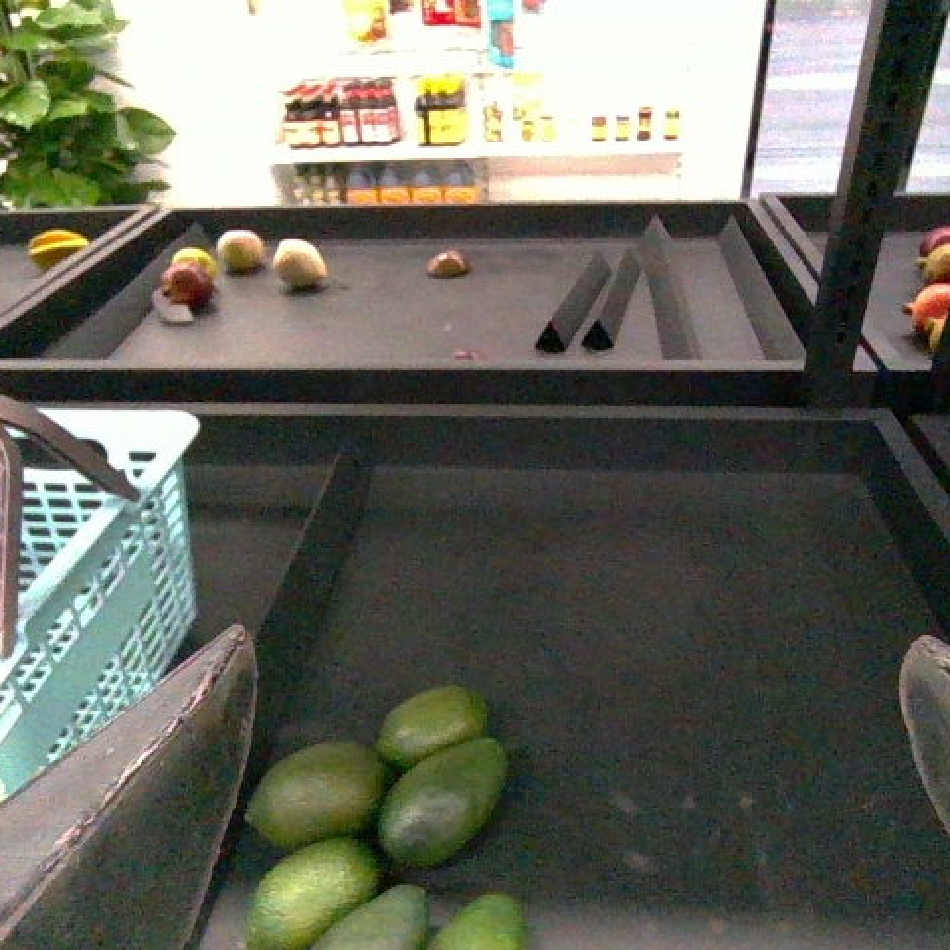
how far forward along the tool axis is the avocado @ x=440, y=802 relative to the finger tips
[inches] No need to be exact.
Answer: 10 inches.
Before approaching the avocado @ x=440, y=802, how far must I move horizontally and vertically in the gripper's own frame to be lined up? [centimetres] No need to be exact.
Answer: Left by 6 centimetres, down by 35 centimetres.
